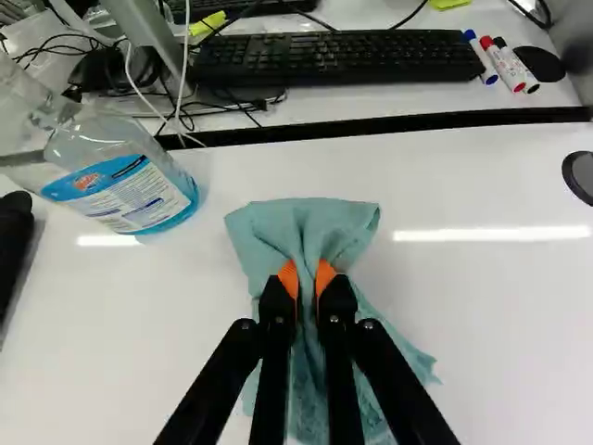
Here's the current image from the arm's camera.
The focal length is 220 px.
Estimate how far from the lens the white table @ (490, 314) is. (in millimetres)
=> 220
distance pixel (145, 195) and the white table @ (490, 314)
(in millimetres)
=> 371
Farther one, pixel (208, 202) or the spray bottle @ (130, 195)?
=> pixel (208, 202)
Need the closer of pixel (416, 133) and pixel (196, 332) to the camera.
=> pixel (196, 332)
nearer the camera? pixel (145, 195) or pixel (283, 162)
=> pixel (145, 195)
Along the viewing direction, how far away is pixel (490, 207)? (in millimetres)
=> 263
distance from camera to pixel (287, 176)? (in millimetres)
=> 300
